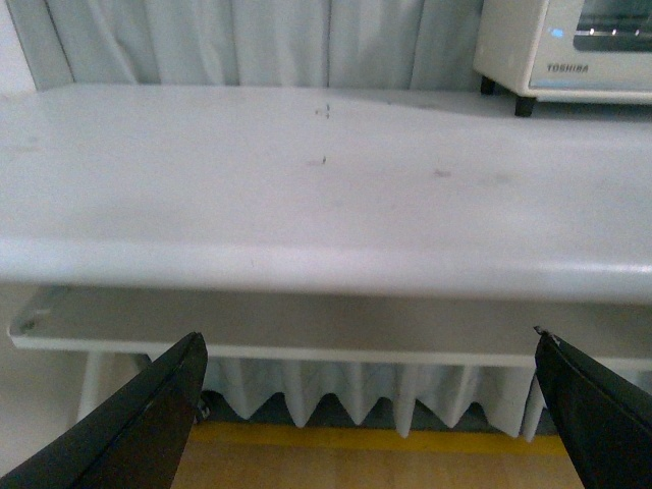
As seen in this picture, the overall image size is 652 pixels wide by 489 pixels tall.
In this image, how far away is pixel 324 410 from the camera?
3.023 feet

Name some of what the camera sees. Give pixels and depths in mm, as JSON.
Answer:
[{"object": "oven", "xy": [530, 51], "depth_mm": 449}]

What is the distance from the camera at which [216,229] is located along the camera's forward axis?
10.20 inches

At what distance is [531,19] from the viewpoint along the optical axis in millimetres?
430

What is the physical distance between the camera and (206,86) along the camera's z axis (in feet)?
2.074

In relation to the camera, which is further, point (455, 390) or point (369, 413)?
point (369, 413)

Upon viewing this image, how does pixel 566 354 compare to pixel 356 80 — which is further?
pixel 356 80

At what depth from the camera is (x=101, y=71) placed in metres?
0.578

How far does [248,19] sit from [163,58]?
0.135m

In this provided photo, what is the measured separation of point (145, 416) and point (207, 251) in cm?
17.7

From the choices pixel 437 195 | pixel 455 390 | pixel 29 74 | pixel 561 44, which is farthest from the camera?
pixel 455 390

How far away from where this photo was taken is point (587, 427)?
0.082m

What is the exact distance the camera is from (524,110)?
49.7cm

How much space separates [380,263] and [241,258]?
8.2 cm

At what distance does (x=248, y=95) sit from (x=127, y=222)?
0.394 meters

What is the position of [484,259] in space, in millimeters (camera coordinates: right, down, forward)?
(94, 5, 241)

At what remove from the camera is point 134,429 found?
0.230ft

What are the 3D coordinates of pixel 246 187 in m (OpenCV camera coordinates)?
(-0.062, -0.048, 0.314)
